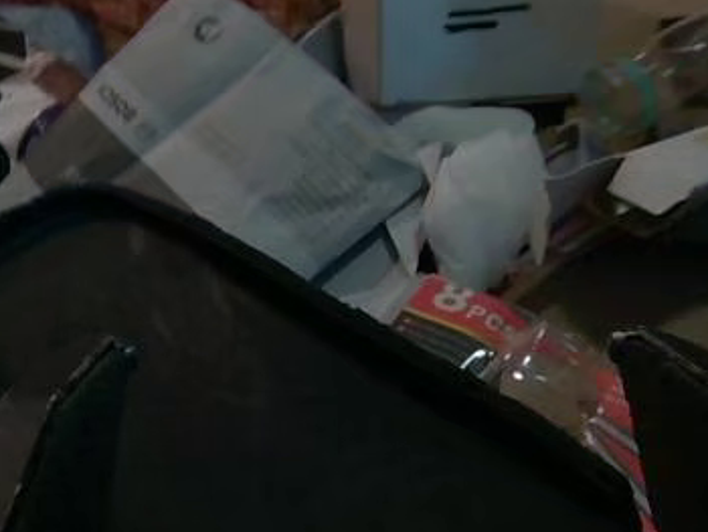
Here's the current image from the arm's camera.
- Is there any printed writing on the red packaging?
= Yes, there is
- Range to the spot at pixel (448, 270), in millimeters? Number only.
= 274
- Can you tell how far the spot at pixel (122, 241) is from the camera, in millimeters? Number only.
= 251
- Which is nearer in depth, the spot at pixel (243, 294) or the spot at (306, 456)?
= spot at (306, 456)
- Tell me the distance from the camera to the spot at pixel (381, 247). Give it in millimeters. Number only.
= 293
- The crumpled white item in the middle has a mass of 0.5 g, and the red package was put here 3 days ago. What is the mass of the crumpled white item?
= 0.5 g
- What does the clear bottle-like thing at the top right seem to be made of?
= Clear plastic
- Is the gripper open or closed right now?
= Open
